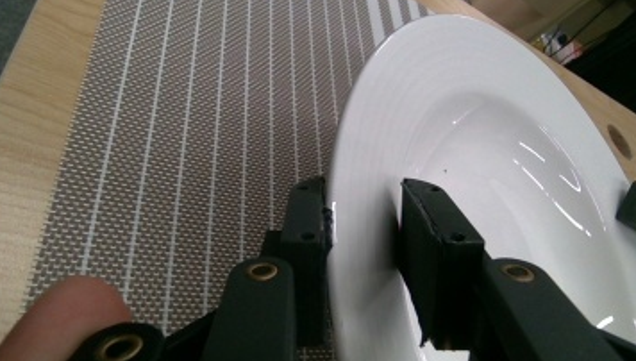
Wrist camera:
Find the real distance, not the image one, between the surface at (125,299) and the surface at (106,233). 2.3 centimeters.
So how far is the surface at (113,195) from the surface at (254,308)? 9.7 centimeters.
Compute the depth of the surface at (254,308) in camera coordinates. 6.1 centimeters.
